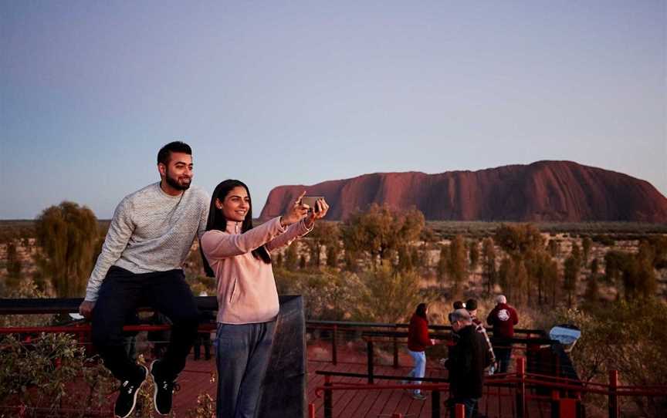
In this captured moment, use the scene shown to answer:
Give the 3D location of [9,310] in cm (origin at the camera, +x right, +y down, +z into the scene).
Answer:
(-199, 62, 311)

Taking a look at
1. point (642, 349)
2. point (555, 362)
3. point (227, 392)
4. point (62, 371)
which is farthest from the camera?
point (642, 349)

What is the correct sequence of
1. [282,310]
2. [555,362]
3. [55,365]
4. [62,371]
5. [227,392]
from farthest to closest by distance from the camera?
1. [555,362]
2. [55,365]
3. [62,371]
4. [282,310]
5. [227,392]

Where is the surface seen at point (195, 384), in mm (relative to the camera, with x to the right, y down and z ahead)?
(-1861, 2372, 6828)

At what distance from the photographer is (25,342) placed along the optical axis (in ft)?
11.1

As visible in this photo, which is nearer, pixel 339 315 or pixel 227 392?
pixel 227 392

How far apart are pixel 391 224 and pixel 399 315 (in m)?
12.7

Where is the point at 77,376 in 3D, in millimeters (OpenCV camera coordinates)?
(-1886, 1238, 3727)

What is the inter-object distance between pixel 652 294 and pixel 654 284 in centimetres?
72

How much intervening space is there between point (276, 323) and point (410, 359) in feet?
24.0

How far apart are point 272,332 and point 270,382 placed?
35 centimetres

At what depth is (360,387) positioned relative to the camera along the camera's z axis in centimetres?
405

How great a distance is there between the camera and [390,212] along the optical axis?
25516mm

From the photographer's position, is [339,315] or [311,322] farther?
[339,315]

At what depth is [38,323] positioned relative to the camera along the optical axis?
7992 mm

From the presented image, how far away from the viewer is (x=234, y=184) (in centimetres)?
260

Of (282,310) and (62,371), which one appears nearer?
(282,310)

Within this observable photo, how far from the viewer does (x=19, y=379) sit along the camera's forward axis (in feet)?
11.1

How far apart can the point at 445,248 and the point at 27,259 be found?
74.8 feet

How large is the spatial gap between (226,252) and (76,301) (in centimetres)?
167

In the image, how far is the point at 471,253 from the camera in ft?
83.7

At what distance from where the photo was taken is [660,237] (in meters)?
25.5

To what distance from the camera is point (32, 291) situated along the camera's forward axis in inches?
383
